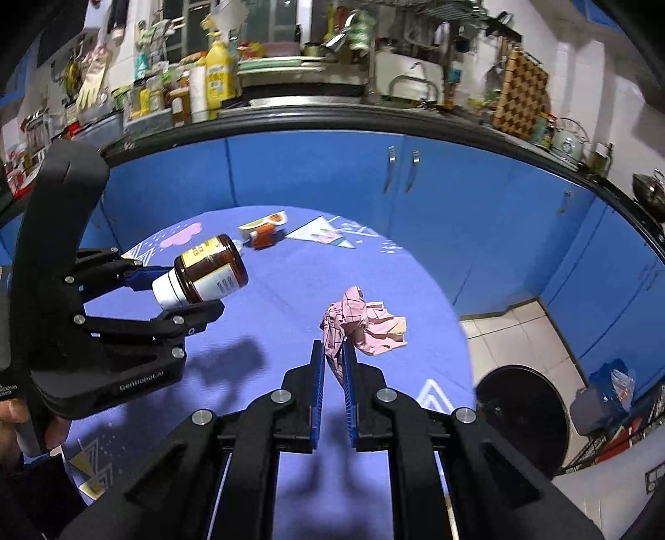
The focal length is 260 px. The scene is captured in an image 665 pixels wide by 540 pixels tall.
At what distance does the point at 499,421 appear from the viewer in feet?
1.308

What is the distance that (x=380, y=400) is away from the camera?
0.072 m

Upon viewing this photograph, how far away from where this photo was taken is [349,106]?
461 millimetres

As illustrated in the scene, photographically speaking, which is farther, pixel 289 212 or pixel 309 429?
pixel 289 212

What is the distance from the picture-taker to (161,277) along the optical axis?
157 millimetres

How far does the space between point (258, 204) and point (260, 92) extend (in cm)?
57.8

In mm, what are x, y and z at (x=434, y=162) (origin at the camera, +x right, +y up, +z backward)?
(245, 287, -527)

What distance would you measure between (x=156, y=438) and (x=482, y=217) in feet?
2.884

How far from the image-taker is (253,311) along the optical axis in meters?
0.299

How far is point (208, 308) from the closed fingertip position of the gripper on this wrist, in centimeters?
9.1

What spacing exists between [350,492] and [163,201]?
24.67 inches

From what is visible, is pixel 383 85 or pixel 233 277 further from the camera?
pixel 383 85

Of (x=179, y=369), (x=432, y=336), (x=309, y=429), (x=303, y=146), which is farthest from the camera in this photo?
(x=303, y=146)

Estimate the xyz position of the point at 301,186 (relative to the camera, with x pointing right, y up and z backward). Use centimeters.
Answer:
(-6.7, 20.8, -52.3)

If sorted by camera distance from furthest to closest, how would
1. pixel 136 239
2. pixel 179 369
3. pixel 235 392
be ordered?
1. pixel 136 239
2. pixel 235 392
3. pixel 179 369

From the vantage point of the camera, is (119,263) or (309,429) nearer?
(309,429)

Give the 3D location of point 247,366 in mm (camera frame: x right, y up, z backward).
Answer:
(-88, -87, -247)

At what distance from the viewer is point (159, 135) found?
1.240ft

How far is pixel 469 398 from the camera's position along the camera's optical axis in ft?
0.740

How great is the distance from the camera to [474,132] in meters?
0.483

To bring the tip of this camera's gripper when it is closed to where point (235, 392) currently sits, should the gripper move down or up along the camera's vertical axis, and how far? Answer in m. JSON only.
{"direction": "down", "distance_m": 0.072}

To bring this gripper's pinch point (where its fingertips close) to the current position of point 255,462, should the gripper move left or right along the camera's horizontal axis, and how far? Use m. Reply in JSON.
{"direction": "left", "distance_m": 0.019}

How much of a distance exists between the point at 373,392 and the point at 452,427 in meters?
0.030

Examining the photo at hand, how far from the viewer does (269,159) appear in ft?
1.543

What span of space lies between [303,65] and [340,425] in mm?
932

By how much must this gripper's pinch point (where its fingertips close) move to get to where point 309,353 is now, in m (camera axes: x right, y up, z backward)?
(-0.025, -0.039, -0.135)

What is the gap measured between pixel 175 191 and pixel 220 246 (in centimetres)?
44.7
